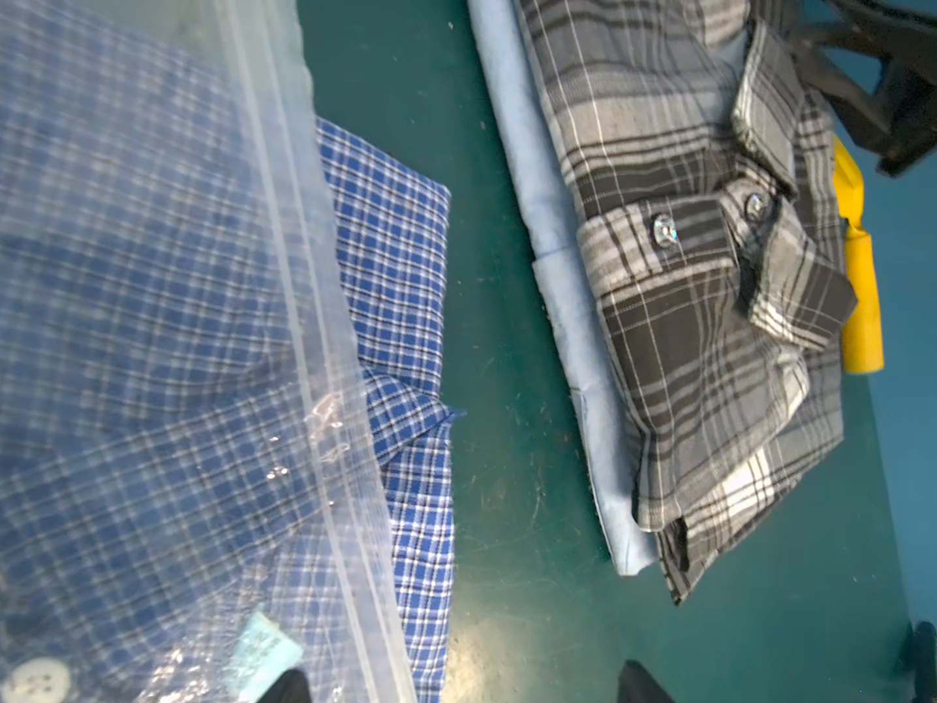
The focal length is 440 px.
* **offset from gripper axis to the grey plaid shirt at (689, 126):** right by 10.6 centimeters / up by 10.1 centimeters
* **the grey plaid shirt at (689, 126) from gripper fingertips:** 22.9 centimeters
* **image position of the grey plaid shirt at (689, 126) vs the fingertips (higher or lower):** higher
